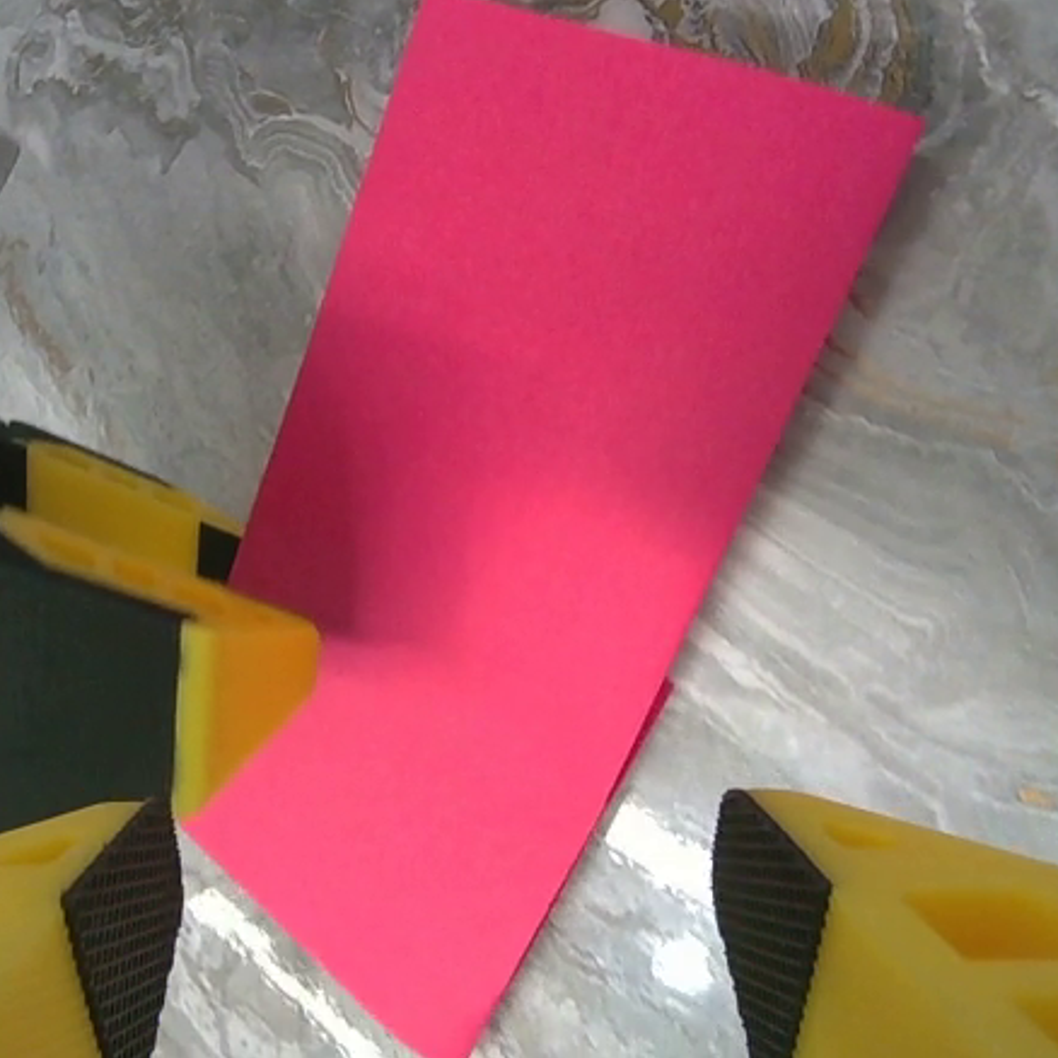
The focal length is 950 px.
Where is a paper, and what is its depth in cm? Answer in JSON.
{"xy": [612, 230], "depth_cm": 16.2}
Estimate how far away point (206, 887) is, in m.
0.243
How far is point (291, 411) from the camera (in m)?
0.200
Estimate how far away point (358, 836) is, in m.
0.198
